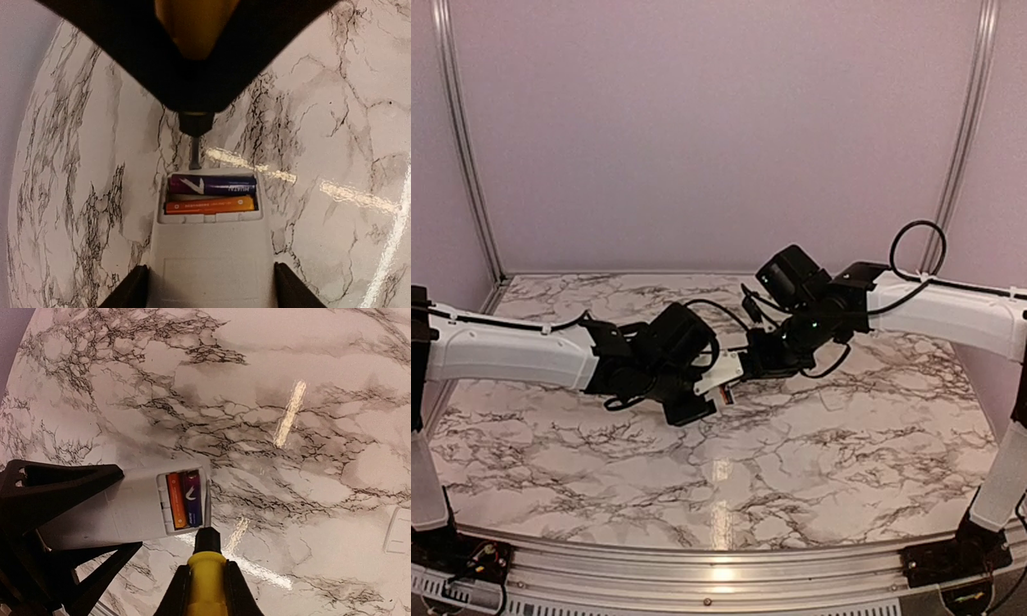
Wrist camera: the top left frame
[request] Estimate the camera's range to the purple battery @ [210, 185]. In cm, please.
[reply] The camera is 11.5 centimeters from the purple battery @ [210, 185].
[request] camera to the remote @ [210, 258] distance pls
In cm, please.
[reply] Estimated at 9.0 centimeters.
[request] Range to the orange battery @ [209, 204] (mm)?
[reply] Depth: 110 millimeters.
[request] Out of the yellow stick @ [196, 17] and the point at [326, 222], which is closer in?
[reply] The yellow stick @ [196, 17] is nearer the lens.
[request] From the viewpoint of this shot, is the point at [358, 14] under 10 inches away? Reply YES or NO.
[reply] YES.
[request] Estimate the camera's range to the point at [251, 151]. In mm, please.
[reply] Somewhere near 181 millimeters.
